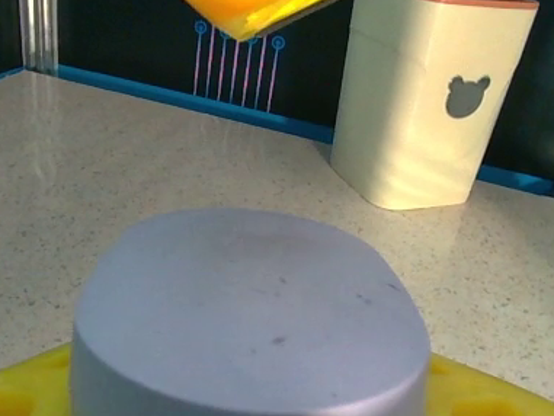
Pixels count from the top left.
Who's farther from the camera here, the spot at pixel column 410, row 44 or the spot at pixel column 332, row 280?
the spot at pixel column 410, row 44
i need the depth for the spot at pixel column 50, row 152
around 0.564 m
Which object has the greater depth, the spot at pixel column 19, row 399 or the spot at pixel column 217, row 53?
the spot at pixel column 217, row 53
